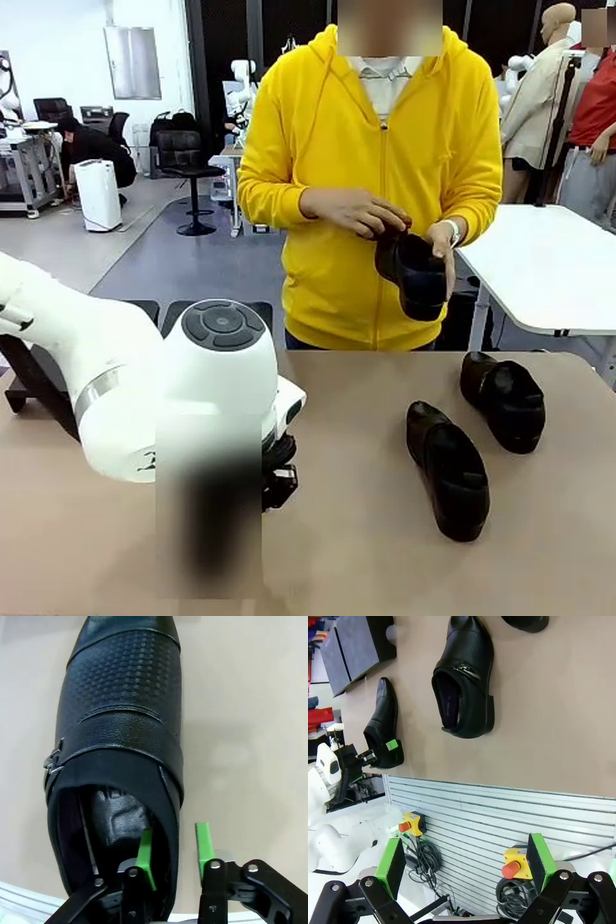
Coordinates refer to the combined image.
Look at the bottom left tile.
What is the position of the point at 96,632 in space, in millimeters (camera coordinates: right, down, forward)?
(-42, -97, 143)

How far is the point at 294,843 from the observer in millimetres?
186

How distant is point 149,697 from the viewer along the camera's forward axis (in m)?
0.121

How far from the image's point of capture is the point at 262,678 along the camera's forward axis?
6.80 inches

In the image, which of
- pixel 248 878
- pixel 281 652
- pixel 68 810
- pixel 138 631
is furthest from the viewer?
pixel 281 652

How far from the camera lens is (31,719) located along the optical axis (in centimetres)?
19.6

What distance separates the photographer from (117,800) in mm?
127

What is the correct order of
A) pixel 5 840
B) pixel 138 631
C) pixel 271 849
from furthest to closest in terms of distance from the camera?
pixel 5 840, pixel 271 849, pixel 138 631

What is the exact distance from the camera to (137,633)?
136mm

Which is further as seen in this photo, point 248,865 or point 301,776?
point 301,776

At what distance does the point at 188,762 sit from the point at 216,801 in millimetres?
40

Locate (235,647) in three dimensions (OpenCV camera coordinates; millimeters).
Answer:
(67, -105, 172)

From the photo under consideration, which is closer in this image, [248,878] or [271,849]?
[248,878]

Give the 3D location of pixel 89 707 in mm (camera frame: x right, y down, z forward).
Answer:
(-35, -33, 119)

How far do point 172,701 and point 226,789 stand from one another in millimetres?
93

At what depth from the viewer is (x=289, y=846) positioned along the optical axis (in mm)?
187

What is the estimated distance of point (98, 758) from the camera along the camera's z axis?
0.099m

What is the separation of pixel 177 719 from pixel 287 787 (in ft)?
0.396

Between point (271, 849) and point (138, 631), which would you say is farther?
point (271, 849)

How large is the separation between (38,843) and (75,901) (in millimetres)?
147

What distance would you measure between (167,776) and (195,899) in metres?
0.158

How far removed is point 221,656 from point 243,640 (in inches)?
1.06

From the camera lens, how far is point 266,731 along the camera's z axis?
0.178 meters
